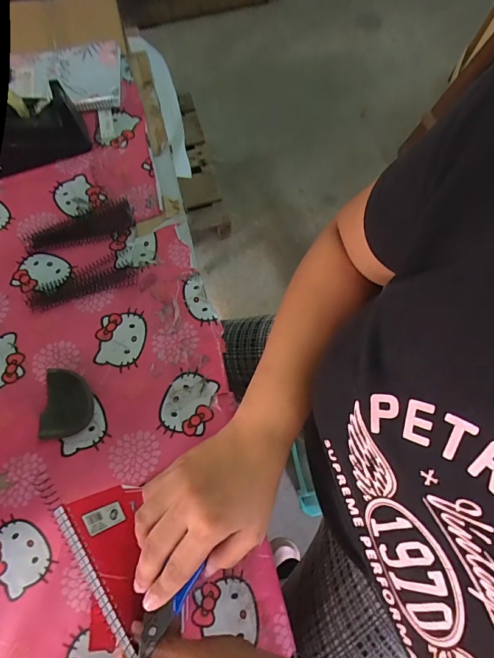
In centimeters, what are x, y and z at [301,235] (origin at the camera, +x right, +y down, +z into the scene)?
(19.9, -34.4, 136.4)

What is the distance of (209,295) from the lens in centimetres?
131.6

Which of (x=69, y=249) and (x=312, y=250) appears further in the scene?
(x=69, y=249)

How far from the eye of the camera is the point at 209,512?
264mm

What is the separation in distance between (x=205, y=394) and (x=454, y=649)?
0.368 m

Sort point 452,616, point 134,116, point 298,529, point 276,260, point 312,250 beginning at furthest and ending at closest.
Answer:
point 276,260, point 298,529, point 134,116, point 312,250, point 452,616

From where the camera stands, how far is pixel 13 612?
1.421ft

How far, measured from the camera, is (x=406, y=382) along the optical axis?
0.216 metres

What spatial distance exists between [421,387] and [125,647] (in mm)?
285

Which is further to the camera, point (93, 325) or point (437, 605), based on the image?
point (93, 325)

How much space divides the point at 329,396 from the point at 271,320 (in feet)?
1.095

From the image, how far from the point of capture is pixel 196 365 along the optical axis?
1.713 feet

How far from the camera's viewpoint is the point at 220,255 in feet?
4.502

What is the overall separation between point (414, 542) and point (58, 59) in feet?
2.994

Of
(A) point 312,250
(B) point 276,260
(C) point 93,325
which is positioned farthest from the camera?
(B) point 276,260

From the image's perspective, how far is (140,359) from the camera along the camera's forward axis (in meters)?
0.529

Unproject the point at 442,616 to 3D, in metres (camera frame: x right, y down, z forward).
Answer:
(0.106, 0.156, 0.202)

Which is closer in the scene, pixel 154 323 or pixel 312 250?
pixel 312 250

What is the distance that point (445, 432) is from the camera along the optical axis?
200 mm

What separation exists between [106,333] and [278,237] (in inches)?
37.67

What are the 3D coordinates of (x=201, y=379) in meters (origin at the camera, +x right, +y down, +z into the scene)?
(-0.063, 0.069, 0.515)

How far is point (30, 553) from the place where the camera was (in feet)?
1.483

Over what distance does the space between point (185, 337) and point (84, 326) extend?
5.92 inches
